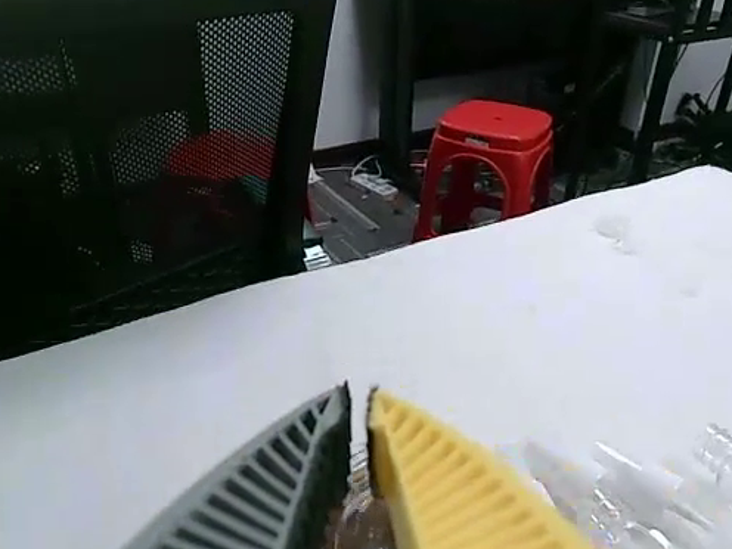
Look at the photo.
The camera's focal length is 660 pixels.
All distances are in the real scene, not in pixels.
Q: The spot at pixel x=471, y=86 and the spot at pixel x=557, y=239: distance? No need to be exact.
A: 2.02 metres
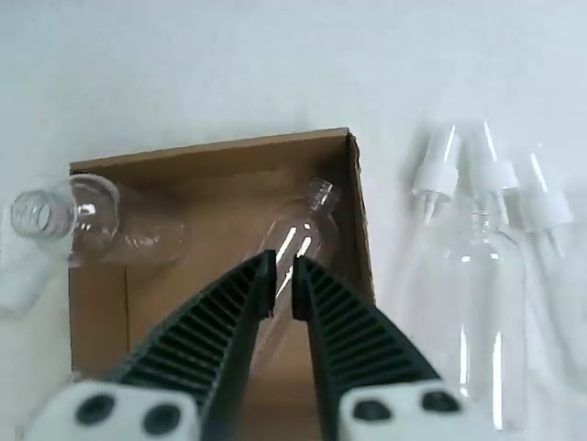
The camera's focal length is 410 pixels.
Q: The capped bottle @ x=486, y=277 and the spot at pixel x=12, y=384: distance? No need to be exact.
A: 0.31 metres
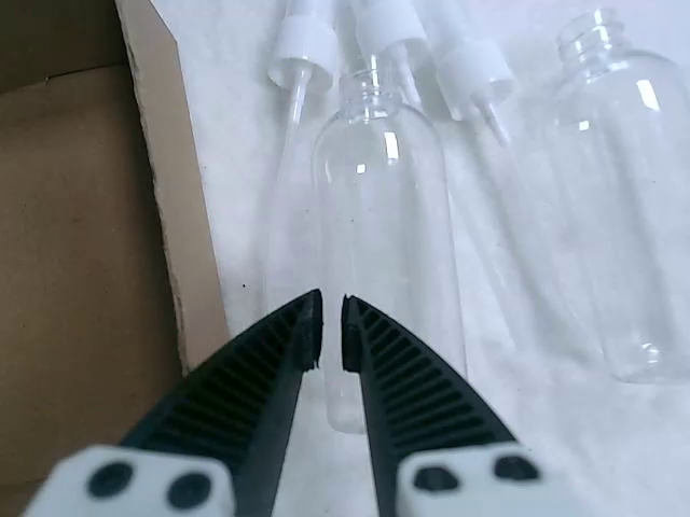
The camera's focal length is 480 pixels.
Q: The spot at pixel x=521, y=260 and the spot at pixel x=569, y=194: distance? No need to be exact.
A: 0.03 metres
